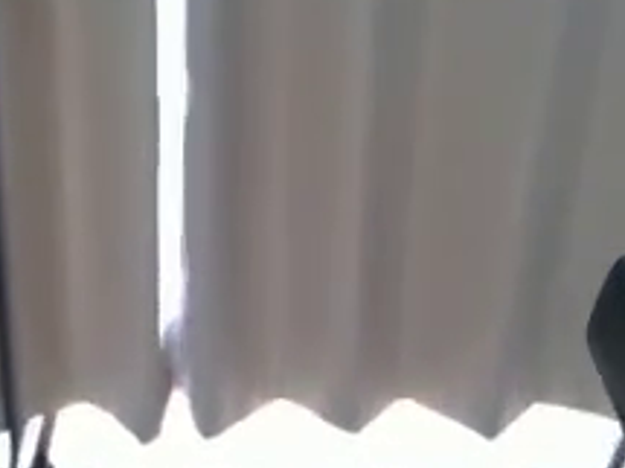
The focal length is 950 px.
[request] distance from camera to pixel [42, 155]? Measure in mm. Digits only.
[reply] 1078
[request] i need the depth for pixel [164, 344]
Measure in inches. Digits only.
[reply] 45.2
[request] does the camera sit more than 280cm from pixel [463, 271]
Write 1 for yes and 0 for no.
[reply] 0
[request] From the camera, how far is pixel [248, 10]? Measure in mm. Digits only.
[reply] 1001
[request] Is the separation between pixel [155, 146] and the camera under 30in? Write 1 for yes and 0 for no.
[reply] 0
